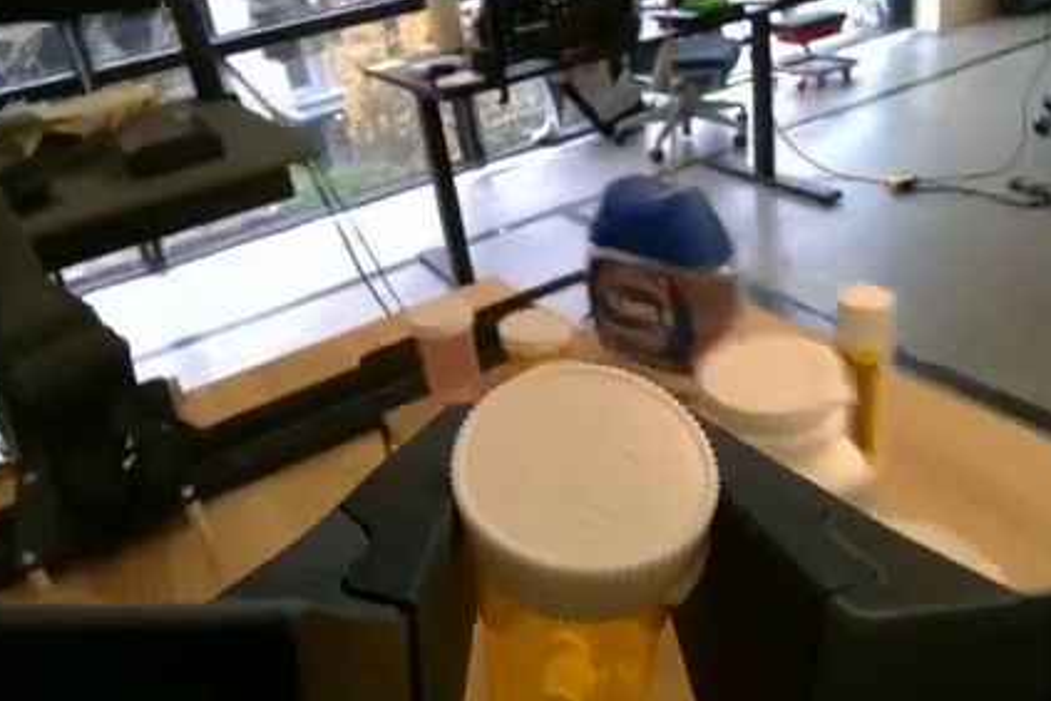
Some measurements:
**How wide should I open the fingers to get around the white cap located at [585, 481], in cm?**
approx. 2.5 centimetres

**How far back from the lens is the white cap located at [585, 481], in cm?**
approx. 7.9 centimetres

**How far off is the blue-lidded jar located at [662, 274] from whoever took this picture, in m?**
approx. 0.328 metres

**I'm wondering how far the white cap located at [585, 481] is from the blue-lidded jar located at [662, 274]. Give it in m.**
approx. 0.258 metres

